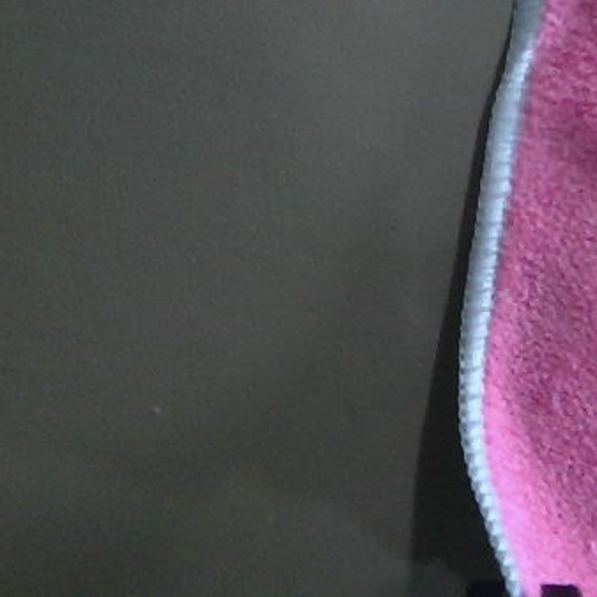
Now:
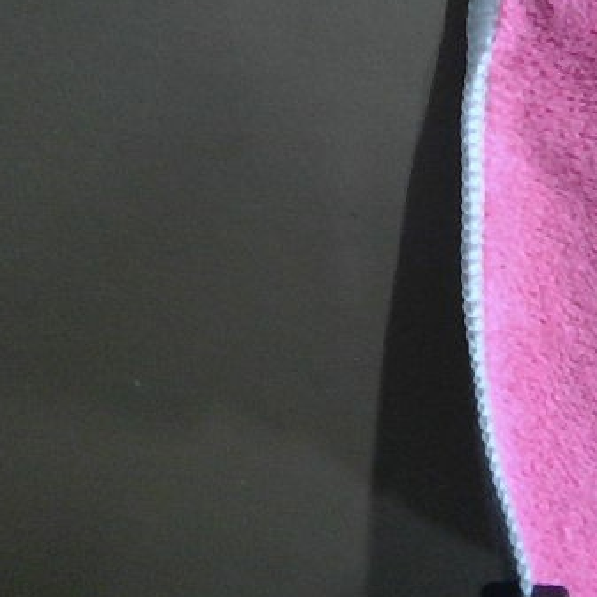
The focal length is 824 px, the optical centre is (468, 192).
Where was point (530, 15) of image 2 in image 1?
[585, 6]
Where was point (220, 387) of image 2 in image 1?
[248, 414]
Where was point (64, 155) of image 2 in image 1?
[79, 159]
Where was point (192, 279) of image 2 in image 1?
[218, 296]
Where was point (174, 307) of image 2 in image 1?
[198, 327]
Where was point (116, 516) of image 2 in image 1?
[135, 553]
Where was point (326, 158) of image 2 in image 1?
[366, 164]
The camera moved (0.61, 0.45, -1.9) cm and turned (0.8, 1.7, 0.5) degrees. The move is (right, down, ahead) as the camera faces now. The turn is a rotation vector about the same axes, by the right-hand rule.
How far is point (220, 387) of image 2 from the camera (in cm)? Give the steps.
Same point in image 1: (248, 414)
Lens distortion: small
Without the rotation = (248, 414) rotated by (-0.8, -1.7, -0.5) degrees = (223, 430)
Parallax in y = 430 - 387 = 43 px
Pixels from centre = 430 - 192 = 238 px
Depth = (focal length * move down - pixels from centre * move ahead) / parallax = (824 * 0.45 - 238 * (-1.9)) / 43 = (370.8 - (-452.2)) / 43 = 823 / 43 = 19.1 cm
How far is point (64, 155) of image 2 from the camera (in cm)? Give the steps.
Same point in image 1: (79, 159)
Lens distortion: small
Without the rotation = (79, 159) rotated by (-0.8, -1.7, -0.5) degrees = (49, 174)
Parallax in y = 174 - 155 = 19 px
Pixels from centre = 174 - 192 = -18 px
Depth = (focal length * move down - pixels from centre * move ahead) / parallax = (824 * 0.45 - (-18) * (-1.9)) / 19 = (370.8 - 34.2) / 19 = 336.6 / 19 = 17.7 cm
